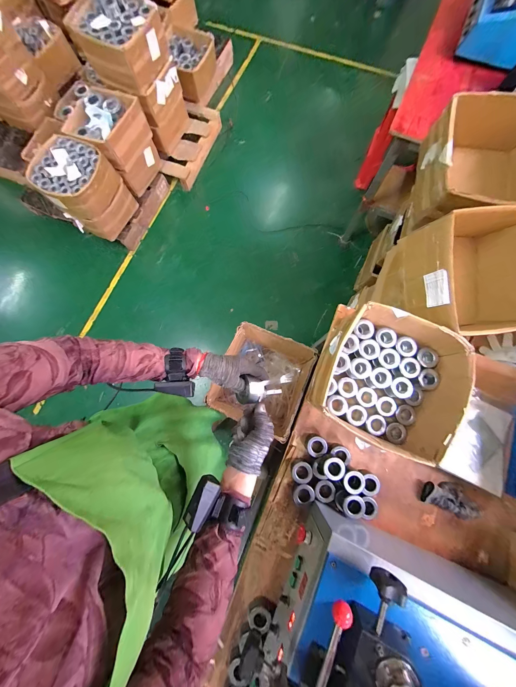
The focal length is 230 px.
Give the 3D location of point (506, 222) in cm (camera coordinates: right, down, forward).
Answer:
(72.0, -34.9, 66.3)

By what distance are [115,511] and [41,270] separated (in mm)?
2142

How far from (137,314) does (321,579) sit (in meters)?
1.50

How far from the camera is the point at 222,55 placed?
170.2 cm

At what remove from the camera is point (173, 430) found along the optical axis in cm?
51.9

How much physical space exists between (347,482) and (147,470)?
554 millimetres

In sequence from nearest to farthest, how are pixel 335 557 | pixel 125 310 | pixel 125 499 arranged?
pixel 125 499
pixel 335 557
pixel 125 310

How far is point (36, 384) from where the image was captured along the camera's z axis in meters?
0.27

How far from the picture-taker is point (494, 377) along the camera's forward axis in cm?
73.4

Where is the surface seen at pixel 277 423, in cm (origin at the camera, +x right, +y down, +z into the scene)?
(7.6, 31.1, 88.7)

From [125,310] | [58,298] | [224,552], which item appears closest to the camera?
[224,552]

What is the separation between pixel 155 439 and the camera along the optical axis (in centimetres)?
45.5

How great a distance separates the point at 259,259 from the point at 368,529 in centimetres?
142.1

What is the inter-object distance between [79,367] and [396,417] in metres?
0.80

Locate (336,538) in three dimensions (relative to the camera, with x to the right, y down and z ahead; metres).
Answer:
(0.179, 0.444, 0.522)

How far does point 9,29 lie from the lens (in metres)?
1.22

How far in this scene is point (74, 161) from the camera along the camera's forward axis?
3.824 feet

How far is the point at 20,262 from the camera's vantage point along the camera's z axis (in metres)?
1.66

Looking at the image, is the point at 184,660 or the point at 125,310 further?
the point at 125,310

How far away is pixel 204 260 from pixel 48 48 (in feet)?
5.39

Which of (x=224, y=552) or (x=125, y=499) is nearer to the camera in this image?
(x=125, y=499)

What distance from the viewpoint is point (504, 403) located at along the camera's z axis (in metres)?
0.72

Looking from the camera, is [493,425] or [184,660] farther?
[493,425]
